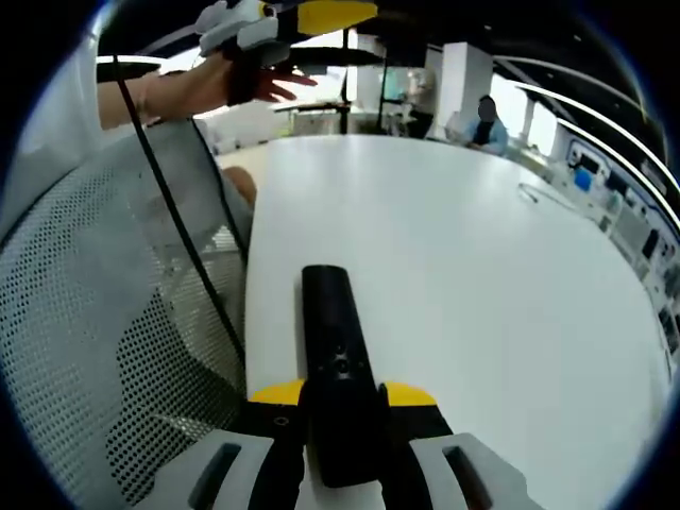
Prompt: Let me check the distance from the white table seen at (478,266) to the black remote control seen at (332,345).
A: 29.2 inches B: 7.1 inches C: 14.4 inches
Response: B

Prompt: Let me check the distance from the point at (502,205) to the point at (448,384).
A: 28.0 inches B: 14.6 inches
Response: B

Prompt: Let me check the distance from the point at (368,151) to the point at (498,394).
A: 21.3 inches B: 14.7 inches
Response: A

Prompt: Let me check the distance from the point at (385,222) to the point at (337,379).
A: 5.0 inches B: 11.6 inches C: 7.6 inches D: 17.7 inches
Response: C

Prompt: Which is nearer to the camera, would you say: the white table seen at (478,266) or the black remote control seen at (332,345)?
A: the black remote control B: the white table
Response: A

